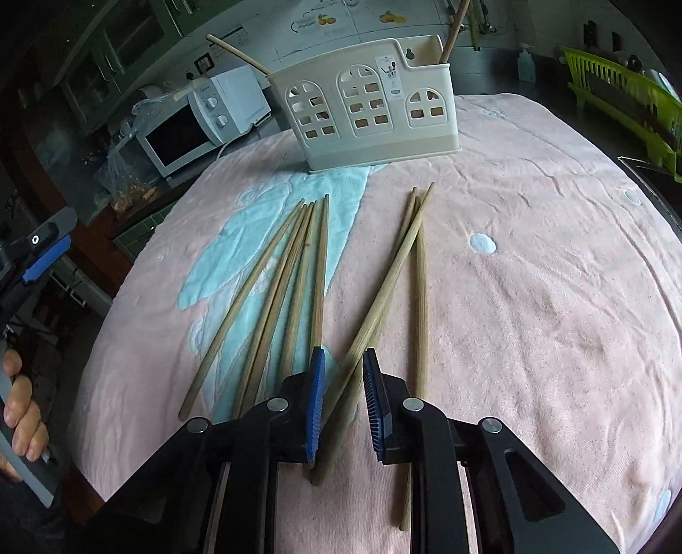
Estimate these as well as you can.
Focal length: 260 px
<question>More than 52 centimeters between the camera and the surface at (168, 261)? True or false?</question>
<answer>false</answer>
<question>Give the 3D distance separating the surface at (168, 261) and the surface at (450, 84). [centimeters]</question>
<answer>40.9</answer>
<question>Find the depth of the surface at (450, 84). [centimeters]</question>
<answer>19.2</answer>
<question>Between the surface at (140, 296) and the surface at (515, 99), which is at greater depth?</question>
<answer>surface at (515, 99)</answer>
<question>What's the distance from my viewpoint to the surface at (510, 393)? [centimeters]</question>
<answer>10.8</answer>
<question>how far is it the surface at (515, 99) to the surface at (140, 296)
[centimeters]</question>
<answer>74.9</answer>
